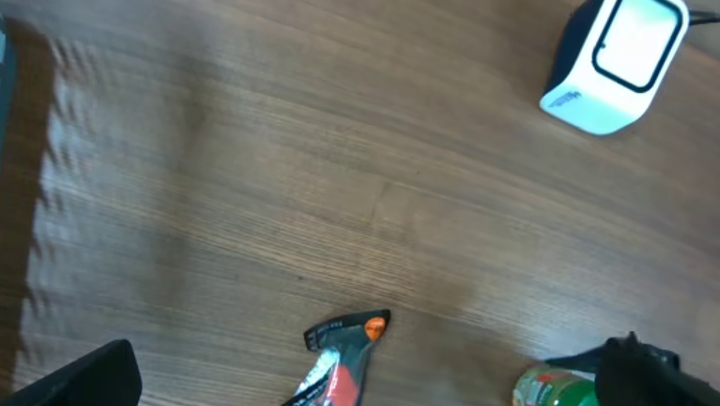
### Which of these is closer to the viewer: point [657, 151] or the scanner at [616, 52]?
The scanner at [616, 52].

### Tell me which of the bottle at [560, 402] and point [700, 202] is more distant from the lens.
Point [700, 202].

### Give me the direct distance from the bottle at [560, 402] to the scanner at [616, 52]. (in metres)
About 0.310 m.

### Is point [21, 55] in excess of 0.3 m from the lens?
Yes.

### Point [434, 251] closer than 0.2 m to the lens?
No.

